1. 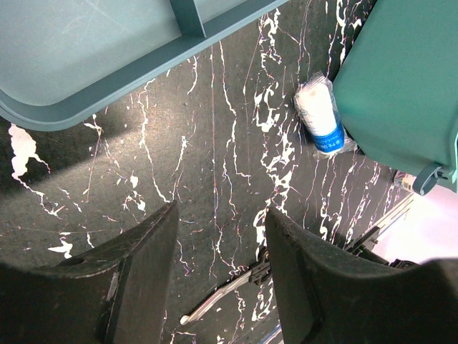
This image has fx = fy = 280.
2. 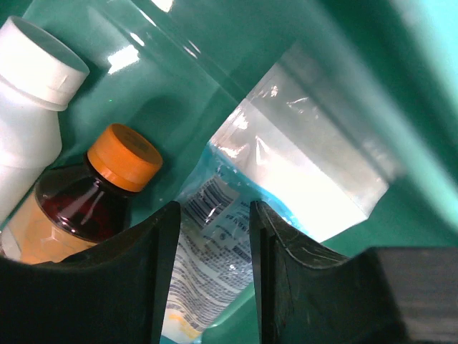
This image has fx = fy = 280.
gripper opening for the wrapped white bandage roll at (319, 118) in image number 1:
4 cm
